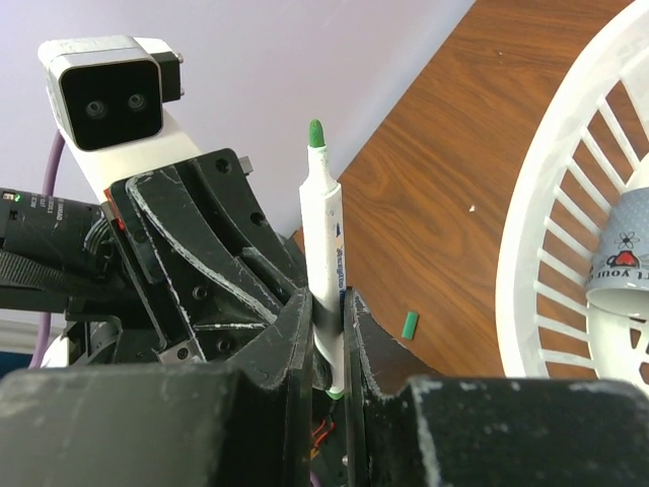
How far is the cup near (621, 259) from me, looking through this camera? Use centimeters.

about 27.8 cm

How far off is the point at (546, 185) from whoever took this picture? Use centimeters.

about 25.7 cm

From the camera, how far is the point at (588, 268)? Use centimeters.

about 32.0 cm

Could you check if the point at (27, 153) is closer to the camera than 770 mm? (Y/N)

Y

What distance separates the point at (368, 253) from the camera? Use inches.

about 21.4 in

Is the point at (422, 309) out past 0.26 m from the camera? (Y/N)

Y

